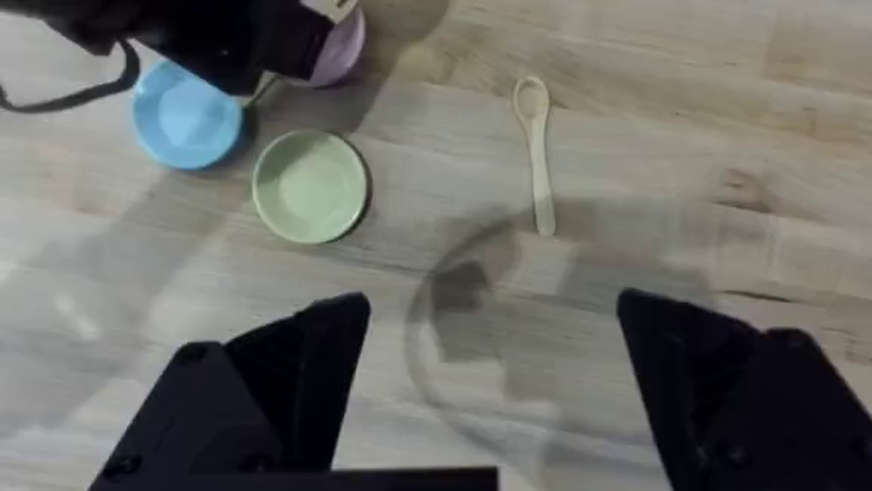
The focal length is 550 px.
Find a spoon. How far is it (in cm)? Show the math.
Pixel: (531, 92)
Edge pixels: (530, 76), (536, 224)
Size in pixels = sqrt((536 - 530)^2 + (224 - 76)^2) = 148 px
Physical size: about 10.3 cm
Depth = focal length * physical size / size in pixels = 550 * 10.3 / 148 = 38.3 cm
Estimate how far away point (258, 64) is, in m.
0.278
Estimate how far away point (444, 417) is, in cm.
40.0
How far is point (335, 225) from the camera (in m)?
0.385
